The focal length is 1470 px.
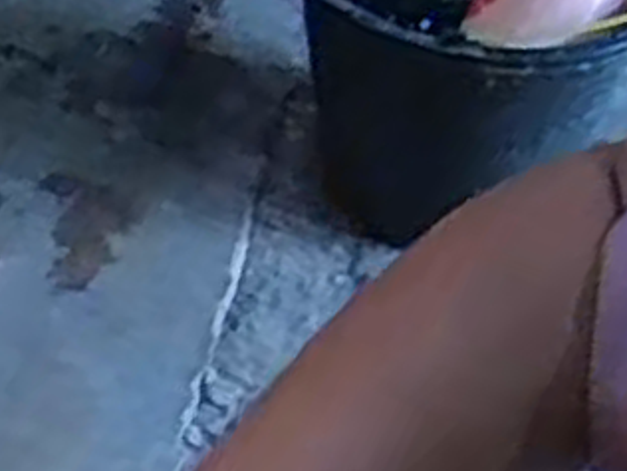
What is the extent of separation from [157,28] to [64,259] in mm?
358

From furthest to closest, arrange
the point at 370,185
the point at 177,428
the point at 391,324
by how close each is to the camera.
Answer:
the point at 370,185 → the point at 177,428 → the point at 391,324

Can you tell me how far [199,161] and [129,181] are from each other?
67 millimetres

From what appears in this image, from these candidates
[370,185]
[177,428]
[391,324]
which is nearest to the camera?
[391,324]

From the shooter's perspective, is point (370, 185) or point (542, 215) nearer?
point (542, 215)

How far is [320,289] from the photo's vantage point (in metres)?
1.265

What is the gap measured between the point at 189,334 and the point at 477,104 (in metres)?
0.298

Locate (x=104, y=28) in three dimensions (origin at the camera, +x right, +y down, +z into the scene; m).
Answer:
(-0.211, -0.208, 1.473)

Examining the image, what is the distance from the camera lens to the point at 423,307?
16.33 inches

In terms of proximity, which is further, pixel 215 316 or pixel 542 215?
pixel 215 316

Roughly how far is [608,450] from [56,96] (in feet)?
3.495

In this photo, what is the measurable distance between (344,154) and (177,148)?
20.3 centimetres

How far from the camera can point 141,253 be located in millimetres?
1251

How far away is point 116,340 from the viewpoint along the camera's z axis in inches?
46.63

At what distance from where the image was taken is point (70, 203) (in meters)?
1.286

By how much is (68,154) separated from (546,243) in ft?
3.185

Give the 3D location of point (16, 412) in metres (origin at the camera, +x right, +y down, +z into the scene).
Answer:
(-0.224, 0.133, 1.120)

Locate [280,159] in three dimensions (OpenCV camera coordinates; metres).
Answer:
(-0.031, -0.070, 1.370)

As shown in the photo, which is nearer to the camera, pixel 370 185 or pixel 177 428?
pixel 177 428

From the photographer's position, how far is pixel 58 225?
1.259 metres

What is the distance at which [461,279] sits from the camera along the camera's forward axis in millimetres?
419

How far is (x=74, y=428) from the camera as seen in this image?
1124mm

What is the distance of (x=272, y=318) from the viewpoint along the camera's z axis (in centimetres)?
122.6
